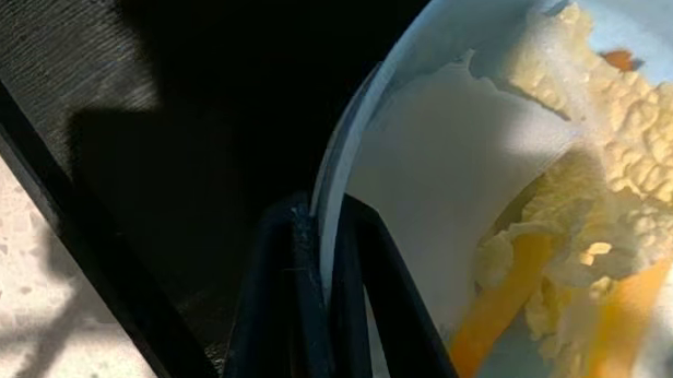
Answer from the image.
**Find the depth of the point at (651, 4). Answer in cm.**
Approximately 15.0cm.

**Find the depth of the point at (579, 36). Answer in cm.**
Approximately 15.0cm.

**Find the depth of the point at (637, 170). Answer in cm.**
Approximately 15.3cm.

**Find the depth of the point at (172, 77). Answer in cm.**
Approximately 17.0cm.

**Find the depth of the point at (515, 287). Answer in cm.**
Approximately 15.0cm.

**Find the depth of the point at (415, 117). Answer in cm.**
Approximately 15.1cm.

